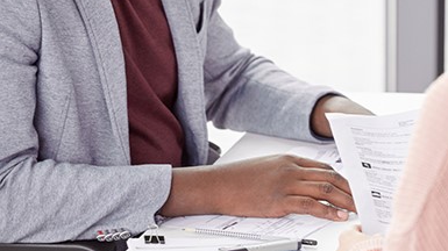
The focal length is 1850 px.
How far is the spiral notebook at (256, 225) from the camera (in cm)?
258.9
